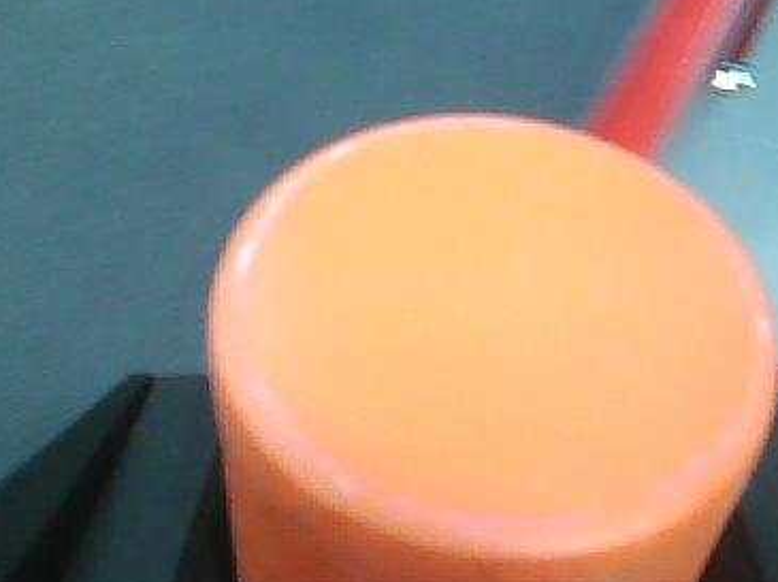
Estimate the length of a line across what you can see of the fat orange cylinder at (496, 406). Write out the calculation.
Physical size ≈ 4.5 cm
Edge pixels: (216, 406), (774, 406)
Apparent size = 774 - 216 = 558 px
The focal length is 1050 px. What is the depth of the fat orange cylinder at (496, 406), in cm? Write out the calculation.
Depth = focal length * physical size / apparent size = 1050 * 4.5 / 558 = 8.5 cm
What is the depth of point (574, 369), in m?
0.087
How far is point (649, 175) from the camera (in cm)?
10.7
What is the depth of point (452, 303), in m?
0.091
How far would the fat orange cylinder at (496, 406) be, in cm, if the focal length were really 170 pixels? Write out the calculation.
Depth = focal length * physical size / apparent size = 170 * 4.5 / 558 = 1.4 cm
